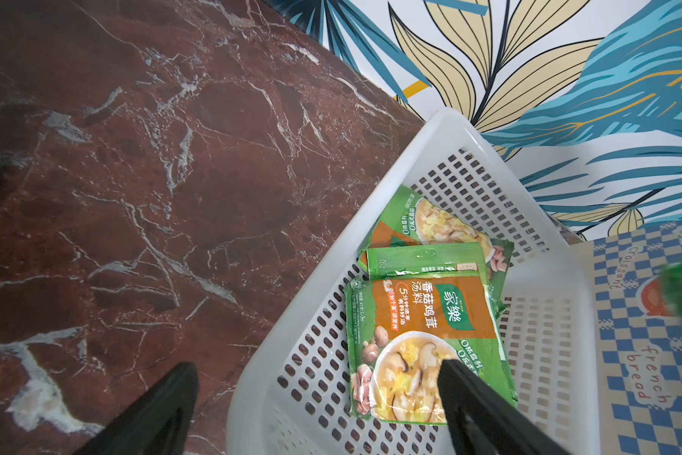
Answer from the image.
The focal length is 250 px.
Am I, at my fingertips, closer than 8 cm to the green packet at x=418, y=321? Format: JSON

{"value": false}

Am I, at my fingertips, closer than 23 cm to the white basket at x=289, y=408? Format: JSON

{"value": true}

